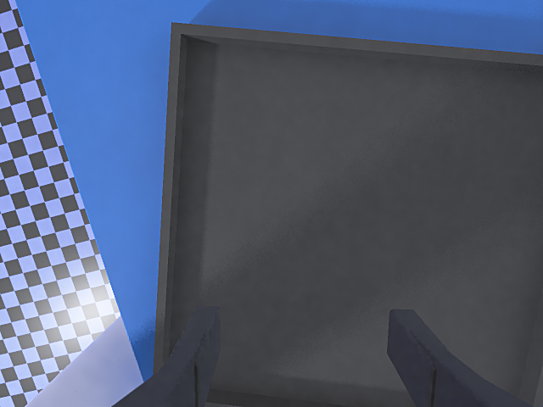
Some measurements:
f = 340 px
Measured at the fingertips, my distance to pixel [353, 169] is 147 millimetres.
Getting the fingertips onto pixel [408, 50] requires moving 73 millimetres right, 125 millimetres up and 116 millimetres forward.
Relative to where the gripper currently aims, the tray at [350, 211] lies 44 millimetres right and 19 millimetres up.
Pixel [142, 343] lies roughly 202 millimetres from the fingertips.
Along the tool axis, the tray sits beyond the tool tip by 131 millimetres.
